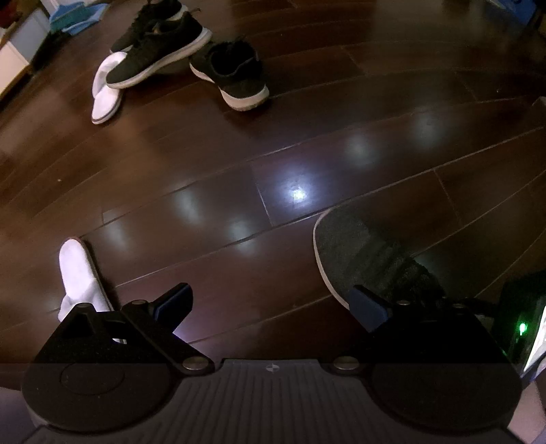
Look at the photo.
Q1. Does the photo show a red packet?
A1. Nope

